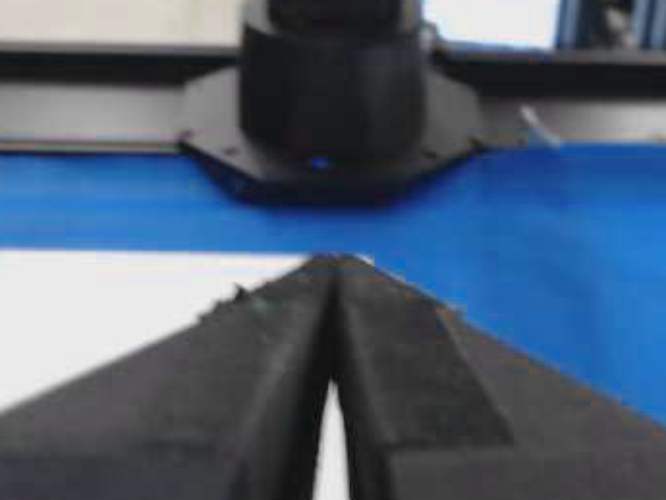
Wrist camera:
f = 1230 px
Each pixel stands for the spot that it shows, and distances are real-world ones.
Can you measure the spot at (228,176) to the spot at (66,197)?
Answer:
About 10 cm
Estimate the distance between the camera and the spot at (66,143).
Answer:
About 77 cm
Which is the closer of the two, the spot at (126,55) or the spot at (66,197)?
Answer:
The spot at (66,197)
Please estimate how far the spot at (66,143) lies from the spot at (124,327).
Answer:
About 21 cm
